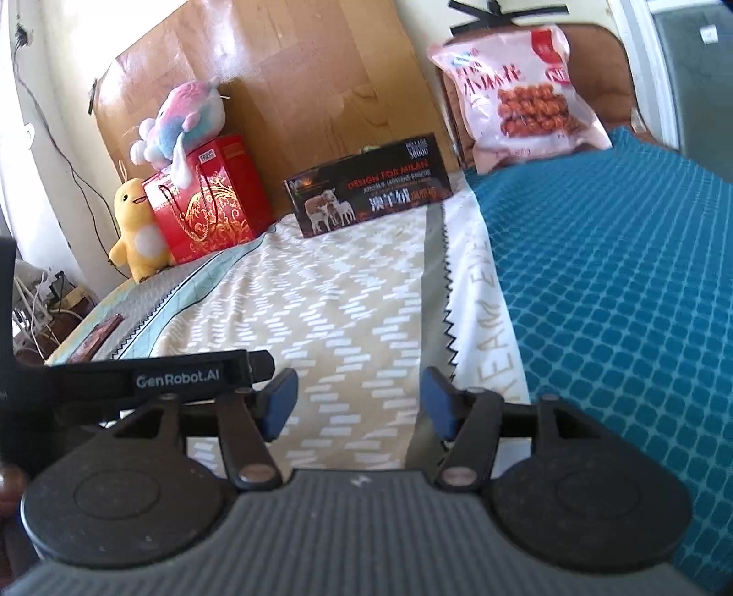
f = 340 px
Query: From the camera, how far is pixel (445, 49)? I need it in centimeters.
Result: 42.5
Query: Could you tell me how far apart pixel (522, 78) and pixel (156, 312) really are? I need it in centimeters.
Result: 58.9
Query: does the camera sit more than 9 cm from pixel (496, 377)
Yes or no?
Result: Yes
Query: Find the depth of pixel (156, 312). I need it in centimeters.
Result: 39.1
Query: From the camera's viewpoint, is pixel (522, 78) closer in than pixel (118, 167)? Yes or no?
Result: Yes
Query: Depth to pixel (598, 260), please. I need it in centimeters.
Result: 17.9
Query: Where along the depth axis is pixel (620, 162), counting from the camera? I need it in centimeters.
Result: 29.5
